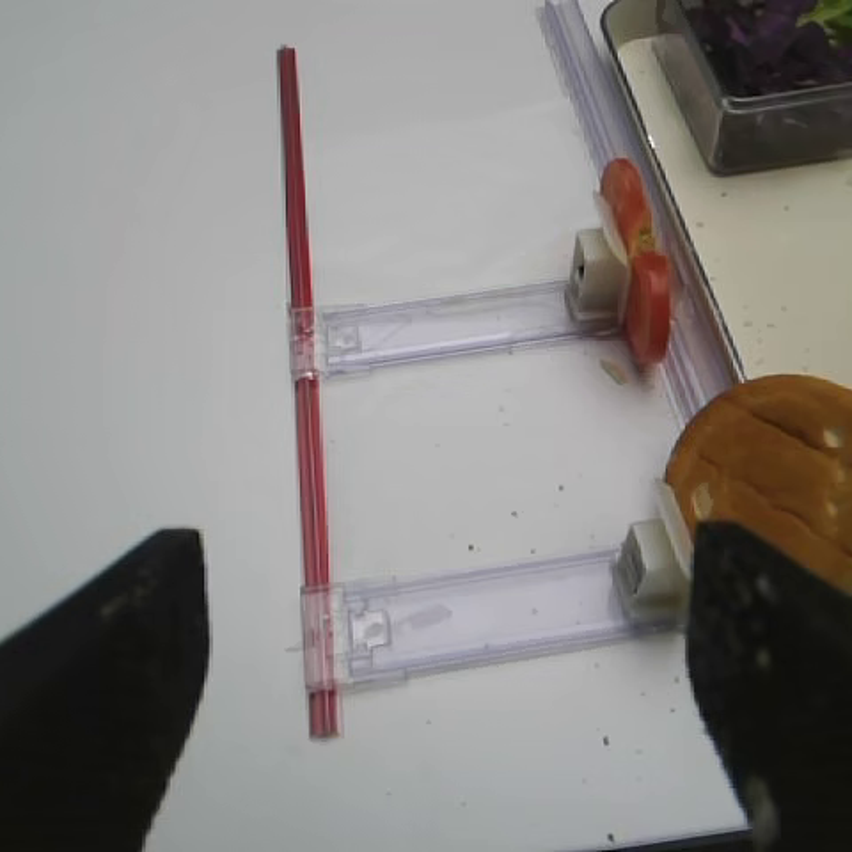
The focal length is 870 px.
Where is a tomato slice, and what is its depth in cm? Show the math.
Location: (650, 300)
Edges: (647, 251), (647, 364)
Span in the image = 364 − 251 = 113 px
Real span ≈ 4.7 cm
Distance from the camera = focal length × real span ÷ span in the image = 870 × 4.7 ÷ 113 = 36.2 cm
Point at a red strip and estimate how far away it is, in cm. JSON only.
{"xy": [307, 400], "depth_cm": 39.2}
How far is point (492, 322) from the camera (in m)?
0.41
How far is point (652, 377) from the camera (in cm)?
38.9
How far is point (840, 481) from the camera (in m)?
0.29
